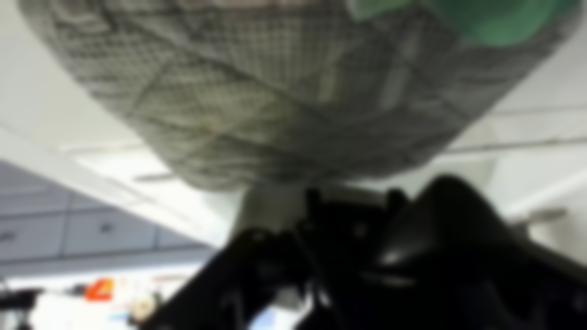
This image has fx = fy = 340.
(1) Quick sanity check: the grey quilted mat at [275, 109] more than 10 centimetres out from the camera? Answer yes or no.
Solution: Yes.
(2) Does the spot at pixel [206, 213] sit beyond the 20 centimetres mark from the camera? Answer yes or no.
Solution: Yes.
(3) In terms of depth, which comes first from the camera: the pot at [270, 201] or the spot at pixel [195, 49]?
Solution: The spot at pixel [195, 49].
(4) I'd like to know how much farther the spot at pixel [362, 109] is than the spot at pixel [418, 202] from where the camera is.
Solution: About 6.3 centimetres.
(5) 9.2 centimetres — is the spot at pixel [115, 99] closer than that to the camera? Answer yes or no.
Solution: No.
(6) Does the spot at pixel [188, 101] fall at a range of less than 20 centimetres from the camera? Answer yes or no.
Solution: Yes.
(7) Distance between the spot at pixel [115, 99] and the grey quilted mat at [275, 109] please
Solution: About 6.8 centimetres.
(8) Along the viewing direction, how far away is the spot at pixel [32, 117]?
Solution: About 16.5 centimetres.
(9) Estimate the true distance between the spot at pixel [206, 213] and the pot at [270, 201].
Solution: About 21.3 centimetres.
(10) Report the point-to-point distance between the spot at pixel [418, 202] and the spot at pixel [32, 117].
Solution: About 18.2 centimetres.
